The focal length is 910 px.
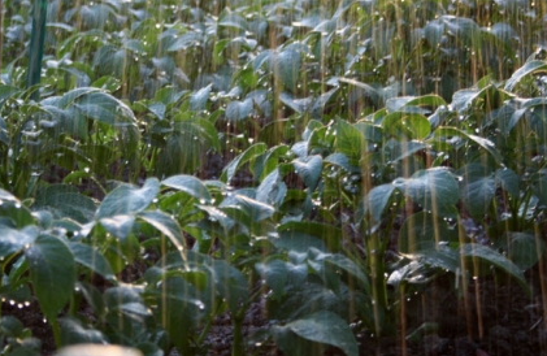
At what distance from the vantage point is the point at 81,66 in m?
2.10

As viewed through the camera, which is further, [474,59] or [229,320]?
[474,59]

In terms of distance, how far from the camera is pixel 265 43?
280cm

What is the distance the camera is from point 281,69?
189cm

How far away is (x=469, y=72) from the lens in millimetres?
2146

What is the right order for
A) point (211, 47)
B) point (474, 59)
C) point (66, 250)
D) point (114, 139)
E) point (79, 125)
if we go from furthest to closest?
point (211, 47), point (474, 59), point (114, 139), point (79, 125), point (66, 250)

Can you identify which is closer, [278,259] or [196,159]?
[278,259]

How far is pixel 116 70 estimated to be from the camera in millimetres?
2294

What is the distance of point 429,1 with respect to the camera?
2190 mm

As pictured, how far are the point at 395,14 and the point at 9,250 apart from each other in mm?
1498

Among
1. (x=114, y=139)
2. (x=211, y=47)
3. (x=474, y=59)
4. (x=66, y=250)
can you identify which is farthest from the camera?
(x=211, y=47)

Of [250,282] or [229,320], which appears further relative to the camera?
[229,320]

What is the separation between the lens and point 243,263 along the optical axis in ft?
3.89

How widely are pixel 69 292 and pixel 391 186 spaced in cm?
51

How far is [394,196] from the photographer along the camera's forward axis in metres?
1.32

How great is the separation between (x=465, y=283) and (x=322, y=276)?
9.7 inches

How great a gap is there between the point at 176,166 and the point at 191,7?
1.85 meters

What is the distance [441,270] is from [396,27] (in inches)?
37.4

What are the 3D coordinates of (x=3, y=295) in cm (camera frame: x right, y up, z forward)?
(-30, -13, 102)

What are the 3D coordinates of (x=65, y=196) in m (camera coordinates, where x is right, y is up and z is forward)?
(-0.32, -0.03, 1.38)

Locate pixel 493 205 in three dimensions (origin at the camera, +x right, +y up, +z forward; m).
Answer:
(0.34, -0.04, 1.44)

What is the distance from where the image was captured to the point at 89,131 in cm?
172

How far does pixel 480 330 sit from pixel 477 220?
19 centimetres
